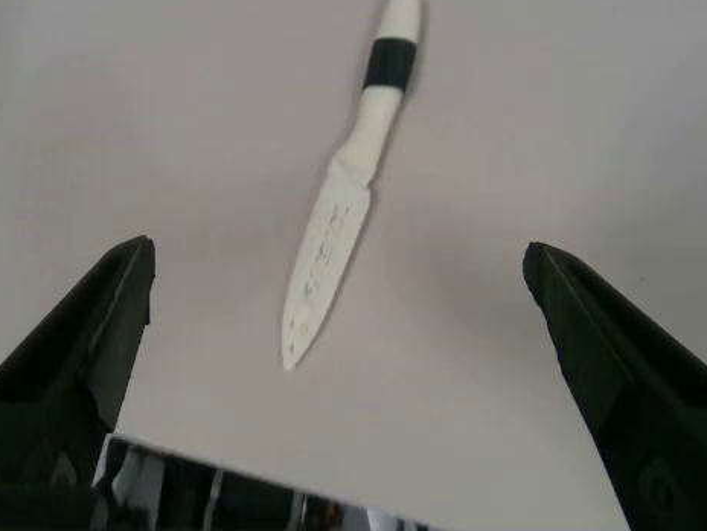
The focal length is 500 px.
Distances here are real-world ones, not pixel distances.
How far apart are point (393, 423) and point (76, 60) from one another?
0.300m

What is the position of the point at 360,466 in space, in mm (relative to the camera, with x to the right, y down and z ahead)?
(3, 104, 259)

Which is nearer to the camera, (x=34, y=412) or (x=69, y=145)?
(x=34, y=412)

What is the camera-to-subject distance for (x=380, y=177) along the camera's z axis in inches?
10.87

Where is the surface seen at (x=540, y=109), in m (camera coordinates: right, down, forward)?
(0.098, -0.083, 0.273)

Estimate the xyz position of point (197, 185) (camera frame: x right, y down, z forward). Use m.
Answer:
(-0.092, -0.047, 0.286)

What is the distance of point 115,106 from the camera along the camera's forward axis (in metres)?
0.301

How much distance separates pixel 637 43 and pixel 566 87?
0.138ft

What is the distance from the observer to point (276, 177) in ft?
0.925

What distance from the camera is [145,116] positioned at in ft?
0.974

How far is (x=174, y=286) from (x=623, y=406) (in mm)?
241

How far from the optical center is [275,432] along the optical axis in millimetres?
264

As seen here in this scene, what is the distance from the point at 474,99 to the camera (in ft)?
0.909

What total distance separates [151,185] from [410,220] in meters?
0.154

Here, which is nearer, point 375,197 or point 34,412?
point 34,412

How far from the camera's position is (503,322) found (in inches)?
10.24

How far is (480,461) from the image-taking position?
25.4cm

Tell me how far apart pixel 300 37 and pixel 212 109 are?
2.66 inches

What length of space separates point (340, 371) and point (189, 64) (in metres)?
0.207

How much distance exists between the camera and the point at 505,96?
0.276m
